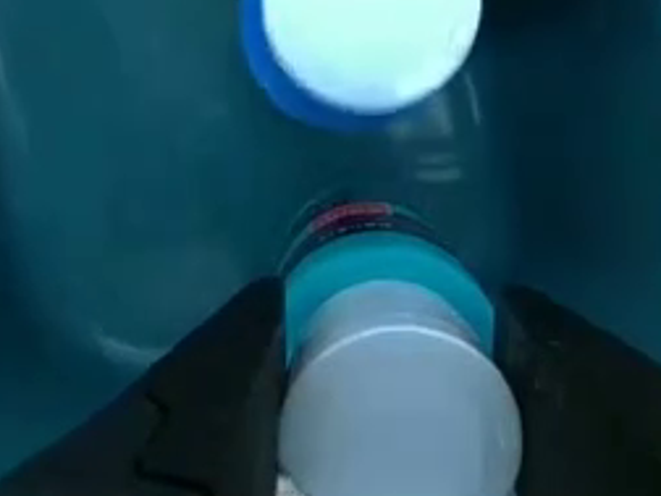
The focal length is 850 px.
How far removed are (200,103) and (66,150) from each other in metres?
0.034

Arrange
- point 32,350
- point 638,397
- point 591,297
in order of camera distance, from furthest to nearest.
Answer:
point 32,350
point 591,297
point 638,397

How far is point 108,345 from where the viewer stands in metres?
0.210

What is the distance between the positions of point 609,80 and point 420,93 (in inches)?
2.31

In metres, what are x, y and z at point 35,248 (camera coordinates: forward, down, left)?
(0.203, 0.000, 0.071)

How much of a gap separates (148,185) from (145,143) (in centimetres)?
1.0

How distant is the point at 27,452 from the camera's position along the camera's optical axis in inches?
6.54

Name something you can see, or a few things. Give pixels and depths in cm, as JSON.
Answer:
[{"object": "white-capped paint bottle", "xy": [386, 444], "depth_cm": 9.1}]

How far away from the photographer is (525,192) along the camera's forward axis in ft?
0.640

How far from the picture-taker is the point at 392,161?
0.676ft

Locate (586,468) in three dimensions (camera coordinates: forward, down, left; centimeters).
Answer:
(8.0, 2.0, -2.3)

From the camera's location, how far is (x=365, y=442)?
91mm

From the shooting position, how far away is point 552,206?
18.5cm

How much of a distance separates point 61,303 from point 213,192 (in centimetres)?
4.6

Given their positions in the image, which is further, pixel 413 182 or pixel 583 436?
pixel 413 182

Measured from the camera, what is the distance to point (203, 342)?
86 millimetres

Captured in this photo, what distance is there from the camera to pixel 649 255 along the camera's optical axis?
0.150 meters

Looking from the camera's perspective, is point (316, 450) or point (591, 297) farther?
point (591, 297)
